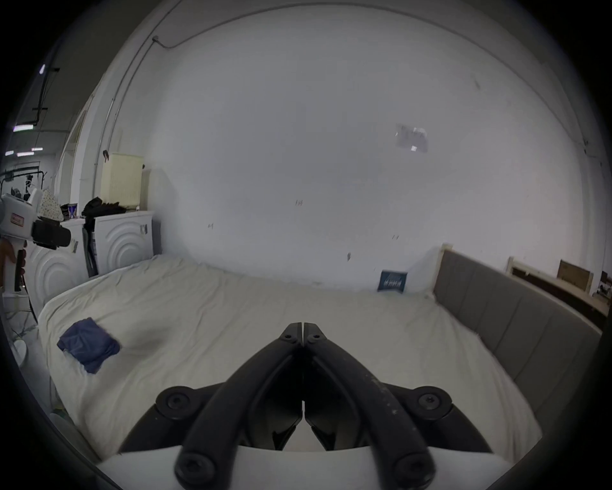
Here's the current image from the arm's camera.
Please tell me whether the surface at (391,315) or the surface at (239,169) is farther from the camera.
The surface at (239,169).

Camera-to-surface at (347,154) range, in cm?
98.1 cm.

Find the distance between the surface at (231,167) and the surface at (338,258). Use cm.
93.3 cm.

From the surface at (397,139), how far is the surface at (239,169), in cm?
102.9 cm.

